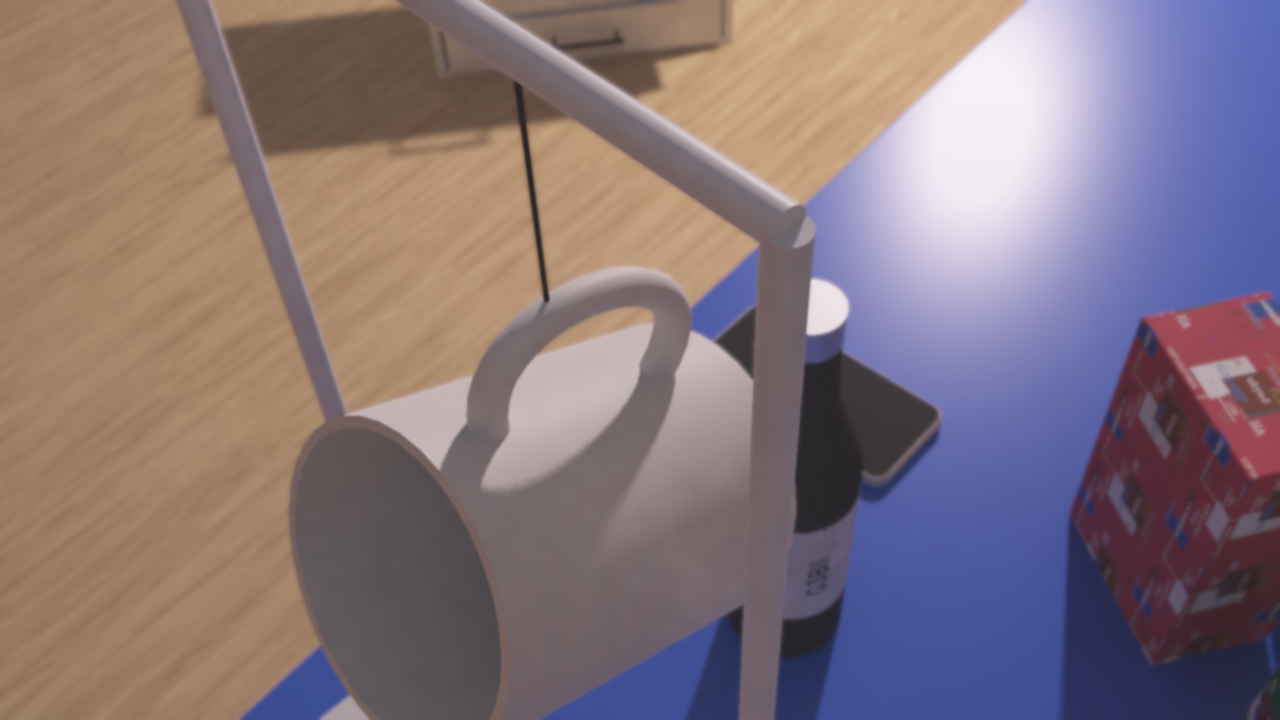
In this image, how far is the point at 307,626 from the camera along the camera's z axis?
1687 millimetres

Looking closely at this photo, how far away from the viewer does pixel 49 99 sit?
2441 mm

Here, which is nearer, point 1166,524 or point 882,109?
point 1166,524

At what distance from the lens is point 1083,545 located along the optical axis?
70.8 cm

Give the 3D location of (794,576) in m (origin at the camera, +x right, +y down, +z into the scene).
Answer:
(0.072, 0.101, 0.611)

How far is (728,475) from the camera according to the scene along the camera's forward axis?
0.343 metres

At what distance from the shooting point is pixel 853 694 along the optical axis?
656 millimetres

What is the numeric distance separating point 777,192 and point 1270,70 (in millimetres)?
897

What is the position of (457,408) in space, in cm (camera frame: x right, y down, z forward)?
(-4.4, 1.2, 31.5)

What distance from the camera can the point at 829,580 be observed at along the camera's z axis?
62.4 cm

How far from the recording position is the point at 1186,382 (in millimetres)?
575

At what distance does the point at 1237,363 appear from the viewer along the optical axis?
580mm

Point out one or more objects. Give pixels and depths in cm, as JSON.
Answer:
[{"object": "box", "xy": [1191, 480], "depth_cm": 58.6}]

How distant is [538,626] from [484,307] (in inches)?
69.72

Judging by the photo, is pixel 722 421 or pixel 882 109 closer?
pixel 722 421

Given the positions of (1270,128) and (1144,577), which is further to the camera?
(1270,128)

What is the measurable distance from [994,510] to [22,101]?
88.69 inches

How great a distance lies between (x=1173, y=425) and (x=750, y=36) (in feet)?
6.565
